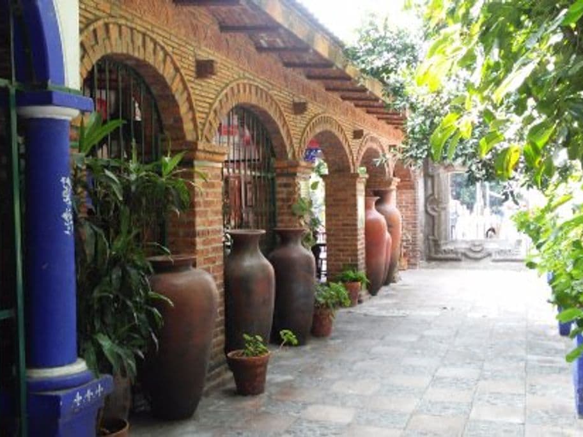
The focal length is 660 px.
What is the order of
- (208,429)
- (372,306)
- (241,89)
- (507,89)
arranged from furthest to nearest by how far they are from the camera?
1. (372,306)
2. (241,89)
3. (208,429)
4. (507,89)

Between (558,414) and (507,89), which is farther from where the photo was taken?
(558,414)

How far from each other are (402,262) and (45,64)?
1216 cm

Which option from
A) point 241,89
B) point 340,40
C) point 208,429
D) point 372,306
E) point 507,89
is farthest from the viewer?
point 372,306

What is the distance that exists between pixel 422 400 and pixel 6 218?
311 cm

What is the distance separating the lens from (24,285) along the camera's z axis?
2836 millimetres

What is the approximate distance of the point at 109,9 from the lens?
3.98 m

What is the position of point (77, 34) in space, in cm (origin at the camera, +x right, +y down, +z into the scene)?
(-99, -85, 301)

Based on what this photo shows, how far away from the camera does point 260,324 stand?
18.1 ft

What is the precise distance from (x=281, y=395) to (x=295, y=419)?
545 mm

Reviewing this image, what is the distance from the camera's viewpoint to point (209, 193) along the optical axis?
17.2 feet

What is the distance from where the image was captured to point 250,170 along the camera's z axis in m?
6.99

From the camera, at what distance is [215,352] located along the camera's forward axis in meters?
5.25

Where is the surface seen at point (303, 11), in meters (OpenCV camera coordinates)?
(0.10, -1.81, 5.77)

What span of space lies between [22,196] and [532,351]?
16.6 feet

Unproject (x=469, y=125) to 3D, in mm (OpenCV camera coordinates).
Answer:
(546, -285, 2039)

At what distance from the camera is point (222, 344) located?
5368mm

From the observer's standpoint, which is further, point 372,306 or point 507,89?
point 372,306

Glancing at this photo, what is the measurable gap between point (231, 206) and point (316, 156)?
7.23 meters

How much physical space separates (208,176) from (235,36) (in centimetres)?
141

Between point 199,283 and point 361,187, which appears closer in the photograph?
point 199,283

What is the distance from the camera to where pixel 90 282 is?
341cm

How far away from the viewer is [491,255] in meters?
15.7
